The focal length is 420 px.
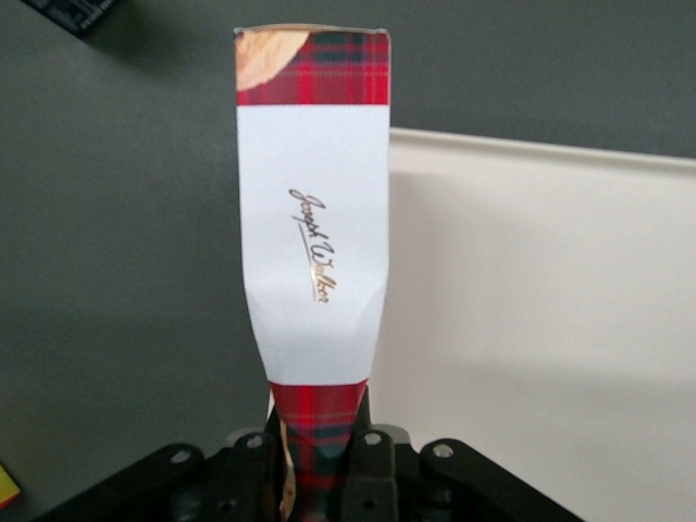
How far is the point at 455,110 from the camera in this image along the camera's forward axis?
0.831ft

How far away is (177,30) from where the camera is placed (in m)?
0.26

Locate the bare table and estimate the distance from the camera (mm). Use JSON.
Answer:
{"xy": [121, 272], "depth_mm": 271}

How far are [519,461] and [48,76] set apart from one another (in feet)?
1.25

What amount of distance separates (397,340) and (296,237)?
0.16 metres

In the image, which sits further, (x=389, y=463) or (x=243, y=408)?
(x=243, y=408)

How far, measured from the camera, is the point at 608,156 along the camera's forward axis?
25.3 cm

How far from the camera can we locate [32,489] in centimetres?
28.1

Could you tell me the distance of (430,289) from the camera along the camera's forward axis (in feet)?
0.86

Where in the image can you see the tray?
(544, 325)

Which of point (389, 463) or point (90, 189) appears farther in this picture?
point (90, 189)

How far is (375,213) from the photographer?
0.12 meters

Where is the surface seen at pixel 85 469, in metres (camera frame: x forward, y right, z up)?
(0.278, -0.176, -0.135)

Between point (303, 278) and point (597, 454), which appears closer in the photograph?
point (303, 278)

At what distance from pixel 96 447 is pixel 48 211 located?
6.18 inches

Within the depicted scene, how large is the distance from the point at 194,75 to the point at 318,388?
0.740 feet

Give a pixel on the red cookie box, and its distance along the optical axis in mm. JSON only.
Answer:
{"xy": [313, 251], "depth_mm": 116}

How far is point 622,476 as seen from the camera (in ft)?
0.87

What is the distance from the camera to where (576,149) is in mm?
253

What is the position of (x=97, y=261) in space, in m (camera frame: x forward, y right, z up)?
(0.270, -0.163, 0.003)
